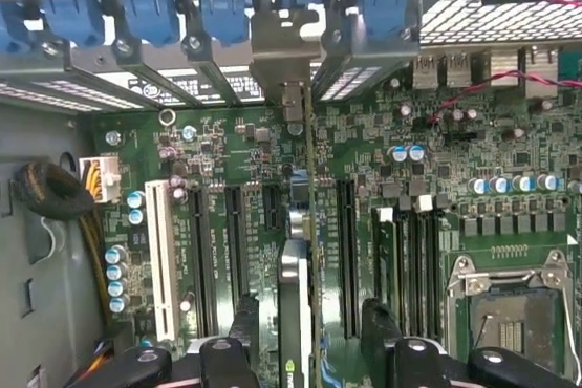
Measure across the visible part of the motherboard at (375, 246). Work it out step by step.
Actual span ~ 27.3 cm
Edge pixels: (109, 289), (581, 214)
Apparent span = sqrt((581 - 109)**2 + (289 - 214)**2) = 478 px
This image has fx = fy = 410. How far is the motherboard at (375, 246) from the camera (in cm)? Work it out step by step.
Depth = focal length * actual span / apparent span = 410 * 27.3 / 478 = 23.4 cm
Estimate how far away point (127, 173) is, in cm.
22.8
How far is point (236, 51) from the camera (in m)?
0.120
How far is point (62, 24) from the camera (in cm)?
10.5
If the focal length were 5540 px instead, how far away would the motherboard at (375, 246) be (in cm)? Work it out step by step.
Depth = focal length * actual span / apparent span = 5540 * 27.3 / 478 = 316.4 cm
